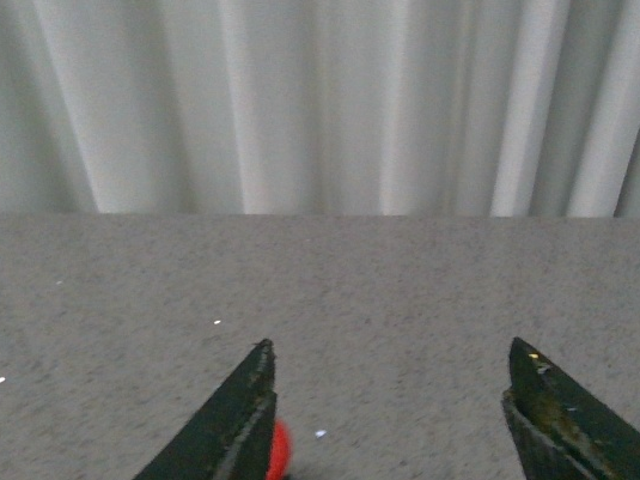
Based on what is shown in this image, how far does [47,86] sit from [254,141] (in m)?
0.211

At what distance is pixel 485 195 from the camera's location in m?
0.498

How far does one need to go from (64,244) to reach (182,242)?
118 mm

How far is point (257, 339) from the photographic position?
1.141 feet

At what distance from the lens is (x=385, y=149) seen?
1.519ft

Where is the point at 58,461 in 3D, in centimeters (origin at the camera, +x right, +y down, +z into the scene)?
(-14.4, 12.1, 26.4)

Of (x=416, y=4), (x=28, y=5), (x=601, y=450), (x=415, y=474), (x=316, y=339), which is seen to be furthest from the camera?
(x=28, y=5)

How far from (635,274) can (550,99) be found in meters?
0.177

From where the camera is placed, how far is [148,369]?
32.5cm

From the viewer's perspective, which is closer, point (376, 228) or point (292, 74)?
point (292, 74)

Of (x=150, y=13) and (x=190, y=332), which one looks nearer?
(x=190, y=332)

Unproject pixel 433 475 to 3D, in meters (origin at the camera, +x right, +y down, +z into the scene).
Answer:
(0.060, 0.125, 0.248)

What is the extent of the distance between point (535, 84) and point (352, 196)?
20.2cm

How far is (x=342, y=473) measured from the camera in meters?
0.251

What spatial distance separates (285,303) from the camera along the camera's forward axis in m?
0.385

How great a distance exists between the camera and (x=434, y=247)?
0.458 metres

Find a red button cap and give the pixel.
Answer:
(274, 462)

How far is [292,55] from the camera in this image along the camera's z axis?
43.5 cm
